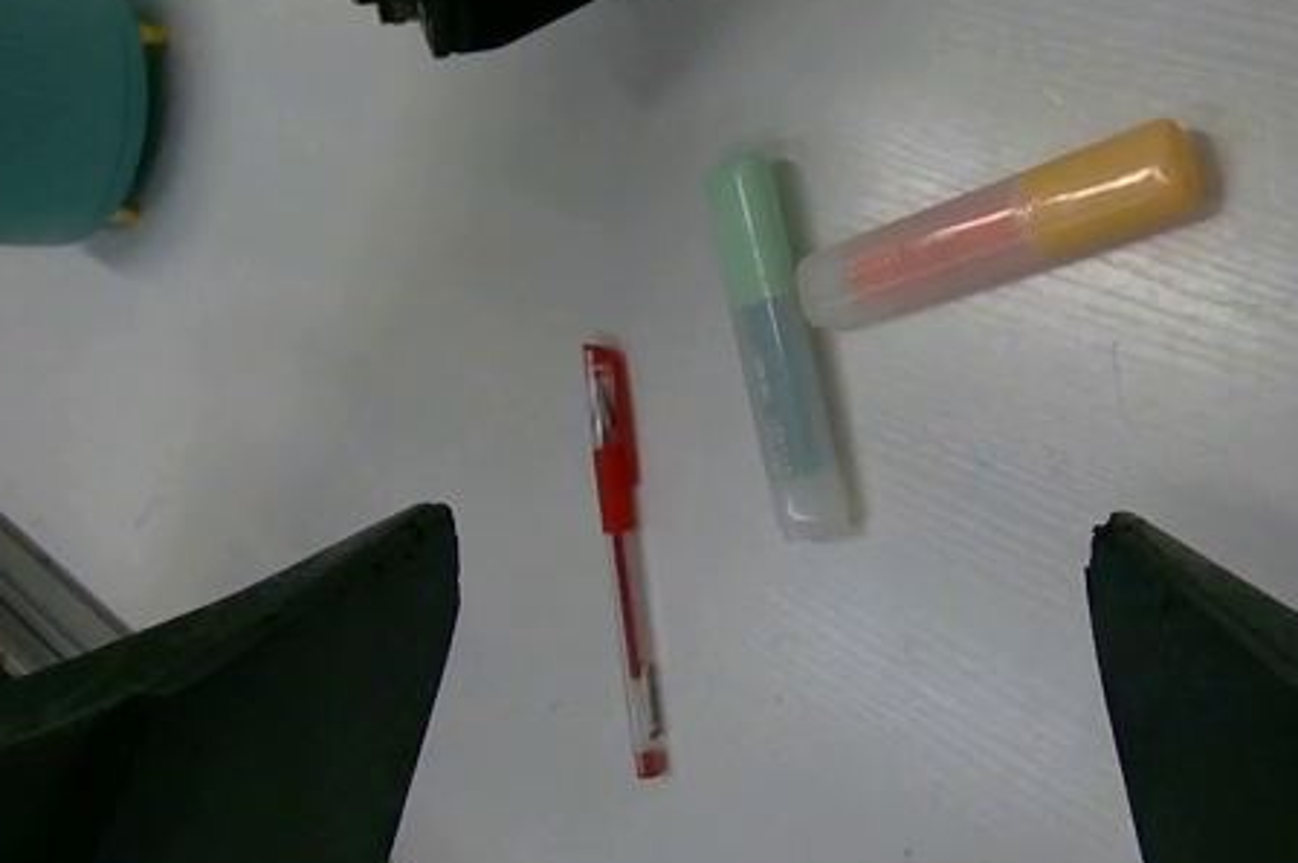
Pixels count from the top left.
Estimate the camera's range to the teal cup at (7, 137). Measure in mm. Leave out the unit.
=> 483
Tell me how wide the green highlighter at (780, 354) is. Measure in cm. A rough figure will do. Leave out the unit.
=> 2
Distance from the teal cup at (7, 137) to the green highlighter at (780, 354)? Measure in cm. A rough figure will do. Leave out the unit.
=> 38
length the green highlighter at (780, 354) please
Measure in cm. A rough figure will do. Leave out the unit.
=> 12
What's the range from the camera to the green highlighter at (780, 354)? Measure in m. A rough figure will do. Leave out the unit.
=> 0.34
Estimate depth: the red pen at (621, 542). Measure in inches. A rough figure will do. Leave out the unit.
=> 15
